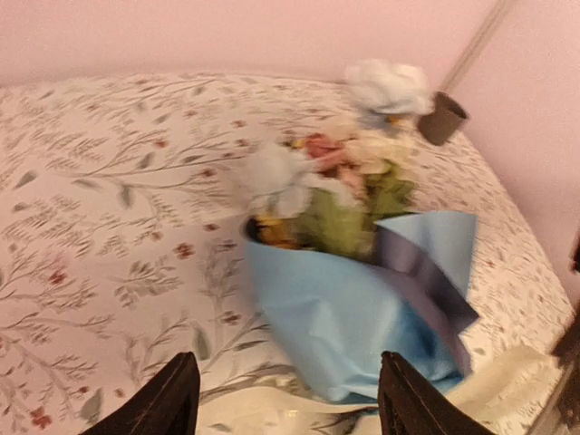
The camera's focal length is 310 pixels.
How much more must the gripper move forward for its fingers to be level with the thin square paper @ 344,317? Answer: 8.4 cm.
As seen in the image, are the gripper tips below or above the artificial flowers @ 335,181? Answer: Below.
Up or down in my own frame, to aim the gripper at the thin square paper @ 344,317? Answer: Down.
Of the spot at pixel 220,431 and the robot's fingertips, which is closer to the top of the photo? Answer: The robot's fingertips.
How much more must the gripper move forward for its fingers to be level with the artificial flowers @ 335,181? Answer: 16.7 cm.
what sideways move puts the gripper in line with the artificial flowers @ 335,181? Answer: Right 3.7 cm.
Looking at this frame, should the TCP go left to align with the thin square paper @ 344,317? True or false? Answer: False.
